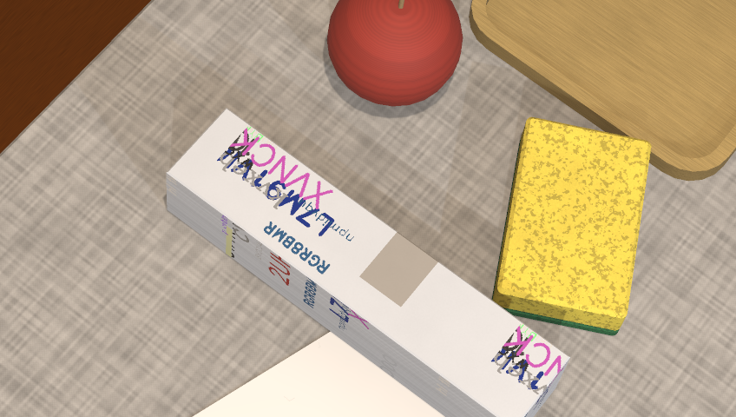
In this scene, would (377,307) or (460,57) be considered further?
(460,57)

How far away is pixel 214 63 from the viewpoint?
1.033 meters

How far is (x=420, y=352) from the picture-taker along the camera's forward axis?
3.042ft

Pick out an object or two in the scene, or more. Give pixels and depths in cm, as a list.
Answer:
- sponge (572, 226): 98.2 cm

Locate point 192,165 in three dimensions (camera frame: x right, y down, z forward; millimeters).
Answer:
(-84, -21, 959)

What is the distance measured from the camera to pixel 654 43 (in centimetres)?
105.6

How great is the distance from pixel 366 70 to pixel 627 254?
0.156 metres

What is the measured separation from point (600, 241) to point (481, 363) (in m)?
0.098

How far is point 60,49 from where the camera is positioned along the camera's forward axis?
5.804 ft

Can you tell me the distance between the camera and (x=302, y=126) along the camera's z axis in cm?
102.2

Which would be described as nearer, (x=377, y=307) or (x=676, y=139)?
(x=377, y=307)

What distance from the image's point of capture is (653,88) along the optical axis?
3.427 feet

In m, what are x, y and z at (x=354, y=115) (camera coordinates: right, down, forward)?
(-0.007, -0.047, 1.027)

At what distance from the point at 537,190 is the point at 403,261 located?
0.283 feet

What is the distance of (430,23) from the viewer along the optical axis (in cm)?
98.5

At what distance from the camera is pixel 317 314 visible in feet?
3.178

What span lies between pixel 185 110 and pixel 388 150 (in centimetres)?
10.5

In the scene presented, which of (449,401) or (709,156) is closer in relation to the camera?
(449,401)
